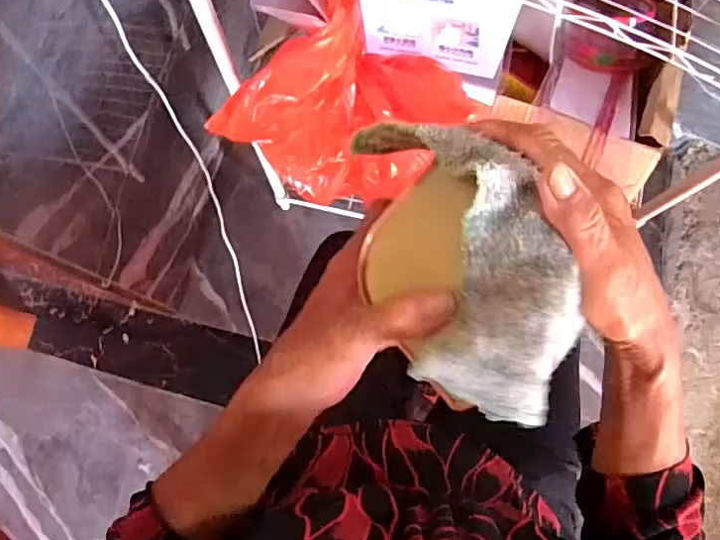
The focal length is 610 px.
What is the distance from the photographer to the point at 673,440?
31.9 cm

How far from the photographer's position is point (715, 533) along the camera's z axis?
3.410 ft

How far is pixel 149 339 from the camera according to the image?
151.3 centimetres

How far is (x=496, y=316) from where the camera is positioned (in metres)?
0.264

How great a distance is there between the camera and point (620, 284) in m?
0.259

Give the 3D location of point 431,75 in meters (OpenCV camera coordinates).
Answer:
(0.064, -0.176, 0.529)

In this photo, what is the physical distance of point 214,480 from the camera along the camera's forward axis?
341 mm

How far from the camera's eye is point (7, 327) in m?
1.048

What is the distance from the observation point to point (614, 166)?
1.767ft

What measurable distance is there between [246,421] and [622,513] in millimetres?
244

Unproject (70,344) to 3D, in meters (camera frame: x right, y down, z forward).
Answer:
(-0.603, 0.144, 1.165)

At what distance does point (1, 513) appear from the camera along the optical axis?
110.2 centimetres

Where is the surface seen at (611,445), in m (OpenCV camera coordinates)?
(0.156, 0.105, 0.342)

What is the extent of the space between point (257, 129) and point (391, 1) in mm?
168
